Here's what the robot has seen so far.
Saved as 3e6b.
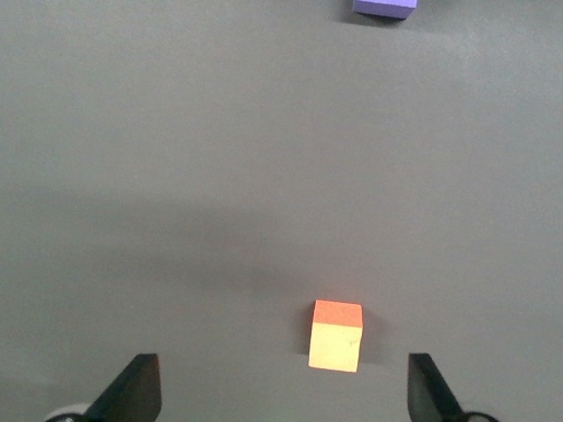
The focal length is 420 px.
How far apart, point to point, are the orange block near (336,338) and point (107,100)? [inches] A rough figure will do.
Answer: 16 in.
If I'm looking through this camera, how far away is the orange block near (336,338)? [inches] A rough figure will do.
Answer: 20 in.
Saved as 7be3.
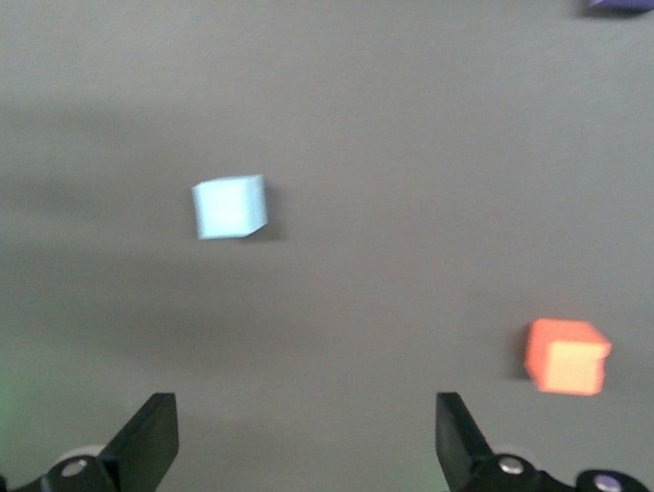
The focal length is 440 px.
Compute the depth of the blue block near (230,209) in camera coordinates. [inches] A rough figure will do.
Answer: 20 in.
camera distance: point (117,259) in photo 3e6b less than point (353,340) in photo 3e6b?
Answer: Nope.
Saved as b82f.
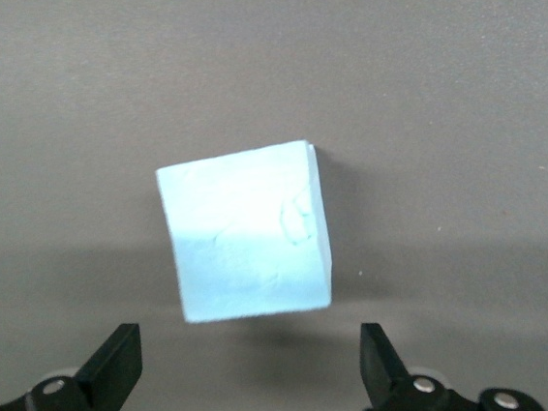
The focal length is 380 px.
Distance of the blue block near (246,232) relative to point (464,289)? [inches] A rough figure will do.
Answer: 5 in.
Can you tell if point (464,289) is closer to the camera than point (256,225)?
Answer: Nope.
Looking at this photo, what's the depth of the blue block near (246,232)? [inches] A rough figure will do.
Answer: 5 in.
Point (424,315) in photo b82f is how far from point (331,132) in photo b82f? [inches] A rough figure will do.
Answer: 4 in.
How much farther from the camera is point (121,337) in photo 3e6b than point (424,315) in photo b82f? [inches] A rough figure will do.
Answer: 17 in.
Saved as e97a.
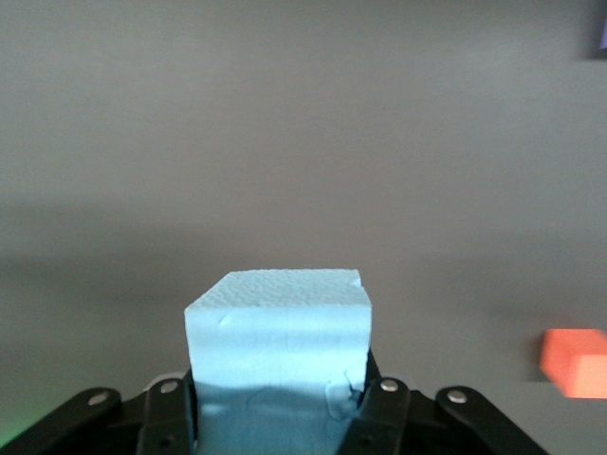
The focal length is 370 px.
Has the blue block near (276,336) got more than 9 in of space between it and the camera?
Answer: Nope.
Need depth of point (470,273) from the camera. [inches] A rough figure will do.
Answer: 19 in.
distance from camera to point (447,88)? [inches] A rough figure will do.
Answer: 17 in.
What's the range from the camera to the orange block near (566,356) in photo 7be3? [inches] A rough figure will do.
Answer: 19 in.
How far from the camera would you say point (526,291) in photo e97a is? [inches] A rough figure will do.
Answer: 19 in.
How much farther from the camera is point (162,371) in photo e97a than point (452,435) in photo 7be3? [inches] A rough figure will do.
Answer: 17 in.
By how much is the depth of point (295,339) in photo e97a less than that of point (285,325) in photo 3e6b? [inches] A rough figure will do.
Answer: 17 in.
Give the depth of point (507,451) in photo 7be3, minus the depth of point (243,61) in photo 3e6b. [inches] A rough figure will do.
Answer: 4 in.
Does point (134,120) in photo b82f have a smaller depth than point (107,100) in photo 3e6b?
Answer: Yep.
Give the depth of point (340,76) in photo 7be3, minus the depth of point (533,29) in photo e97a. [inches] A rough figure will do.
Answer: 4 in.
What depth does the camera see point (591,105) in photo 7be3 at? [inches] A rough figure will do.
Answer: 19 in.
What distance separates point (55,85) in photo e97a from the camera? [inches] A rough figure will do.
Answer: 18 in.
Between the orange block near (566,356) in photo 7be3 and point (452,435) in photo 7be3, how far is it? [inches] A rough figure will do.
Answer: 17 in.
